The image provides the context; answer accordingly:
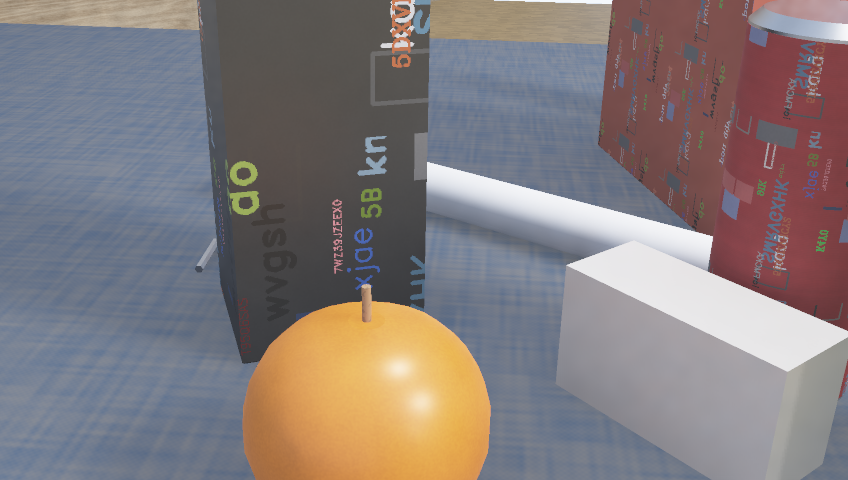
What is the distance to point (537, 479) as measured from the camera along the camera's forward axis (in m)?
0.284

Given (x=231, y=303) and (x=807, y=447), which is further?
(x=231, y=303)

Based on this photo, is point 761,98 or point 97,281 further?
point 97,281

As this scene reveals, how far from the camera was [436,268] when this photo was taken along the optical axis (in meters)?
0.420

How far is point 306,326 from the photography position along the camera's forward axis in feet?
0.810

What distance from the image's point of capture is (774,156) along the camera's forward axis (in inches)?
11.21

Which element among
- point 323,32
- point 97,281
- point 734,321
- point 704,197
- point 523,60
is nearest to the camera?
point 734,321

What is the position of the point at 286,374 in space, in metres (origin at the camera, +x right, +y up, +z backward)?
(-0.035, -0.034, -0.235)

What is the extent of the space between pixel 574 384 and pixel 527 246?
5.02 inches

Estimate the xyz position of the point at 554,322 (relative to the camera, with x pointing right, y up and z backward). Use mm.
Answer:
(53, -34, -375)

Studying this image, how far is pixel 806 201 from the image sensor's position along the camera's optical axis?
0.284 m

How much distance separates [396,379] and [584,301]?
0.104m

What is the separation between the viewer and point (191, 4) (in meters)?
3.607

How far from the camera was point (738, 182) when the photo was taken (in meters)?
0.299

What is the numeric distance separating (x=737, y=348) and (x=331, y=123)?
5.91 inches

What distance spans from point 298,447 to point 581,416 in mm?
124

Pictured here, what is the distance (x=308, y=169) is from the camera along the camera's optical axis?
0.319m

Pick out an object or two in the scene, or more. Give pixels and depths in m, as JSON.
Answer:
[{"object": "block", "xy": [700, 364], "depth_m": 0.278}]
